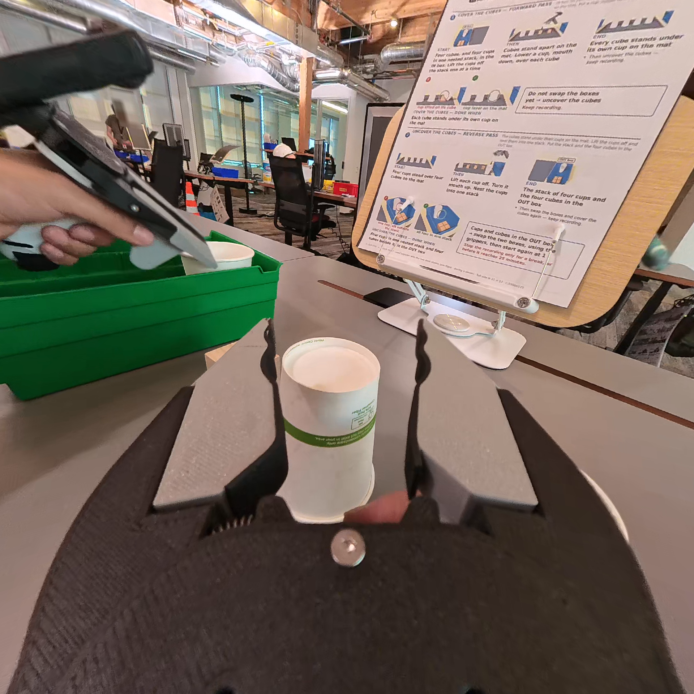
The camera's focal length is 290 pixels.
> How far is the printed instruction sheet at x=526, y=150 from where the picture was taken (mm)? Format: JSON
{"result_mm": 338}
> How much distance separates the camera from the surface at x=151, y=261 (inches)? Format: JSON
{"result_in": 11.3}
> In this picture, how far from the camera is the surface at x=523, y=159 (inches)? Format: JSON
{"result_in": 13.4}
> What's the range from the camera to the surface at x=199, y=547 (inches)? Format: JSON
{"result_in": 2.0}
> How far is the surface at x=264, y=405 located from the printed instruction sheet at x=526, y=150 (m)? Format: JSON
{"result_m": 0.422}
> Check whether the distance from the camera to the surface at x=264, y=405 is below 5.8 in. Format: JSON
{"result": true}
